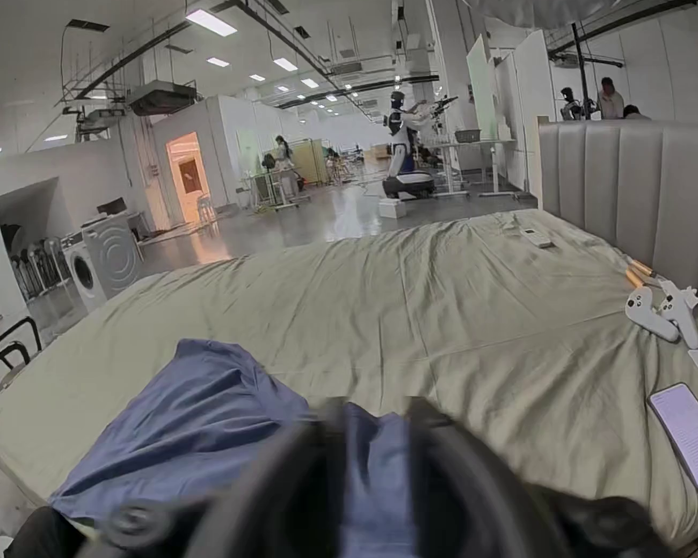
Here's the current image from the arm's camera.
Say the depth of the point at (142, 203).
about 6.51 metres
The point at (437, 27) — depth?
about 4.40 metres
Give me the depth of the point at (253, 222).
about 5.19 metres
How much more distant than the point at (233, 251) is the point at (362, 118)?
about 3.43 metres
